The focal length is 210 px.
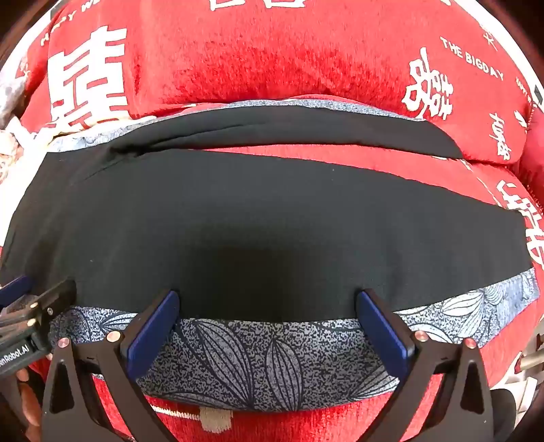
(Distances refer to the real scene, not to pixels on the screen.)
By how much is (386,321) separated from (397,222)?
0.301ft

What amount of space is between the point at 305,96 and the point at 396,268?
347 mm

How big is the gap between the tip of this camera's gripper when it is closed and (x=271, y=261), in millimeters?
18

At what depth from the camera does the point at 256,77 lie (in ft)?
1.000

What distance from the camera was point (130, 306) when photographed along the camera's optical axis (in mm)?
110

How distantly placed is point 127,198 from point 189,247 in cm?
8.5

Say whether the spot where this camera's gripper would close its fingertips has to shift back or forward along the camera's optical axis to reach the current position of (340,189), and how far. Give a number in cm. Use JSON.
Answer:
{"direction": "forward", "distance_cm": 2.9}

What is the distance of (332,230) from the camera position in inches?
5.48

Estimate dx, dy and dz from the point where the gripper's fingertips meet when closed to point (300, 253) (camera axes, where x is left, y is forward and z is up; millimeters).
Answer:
(-20, 2, 23)

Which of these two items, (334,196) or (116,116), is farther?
(116,116)

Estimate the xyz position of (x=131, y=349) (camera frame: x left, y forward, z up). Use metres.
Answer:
(0.054, 0.061, -0.047)

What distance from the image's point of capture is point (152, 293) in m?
0.116

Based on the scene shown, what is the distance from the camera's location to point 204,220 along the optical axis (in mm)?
143

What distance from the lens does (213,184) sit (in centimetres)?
15.8

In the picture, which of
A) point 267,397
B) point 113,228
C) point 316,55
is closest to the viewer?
point 267,397

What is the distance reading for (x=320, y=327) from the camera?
0.109 m

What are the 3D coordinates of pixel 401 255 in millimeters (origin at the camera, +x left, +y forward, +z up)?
(-98, 129, -17)

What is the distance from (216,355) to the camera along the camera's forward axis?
10.1 cm

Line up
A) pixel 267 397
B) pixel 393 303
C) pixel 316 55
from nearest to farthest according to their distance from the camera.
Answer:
pixel 267 397 → pixel 393 303 → pixel 316 55

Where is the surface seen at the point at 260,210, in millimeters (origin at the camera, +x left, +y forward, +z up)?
(4, 147, 15)

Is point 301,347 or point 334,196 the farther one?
point 334,196

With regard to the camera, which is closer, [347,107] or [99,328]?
[99,328]

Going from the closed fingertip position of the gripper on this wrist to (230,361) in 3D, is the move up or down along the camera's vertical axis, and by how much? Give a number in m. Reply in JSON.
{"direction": "down", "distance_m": 0.036}

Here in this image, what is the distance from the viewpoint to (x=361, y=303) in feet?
0.348

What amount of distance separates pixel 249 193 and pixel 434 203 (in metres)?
0.176

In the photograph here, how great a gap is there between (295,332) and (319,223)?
0.074 meters

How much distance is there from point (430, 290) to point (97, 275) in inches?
9.85
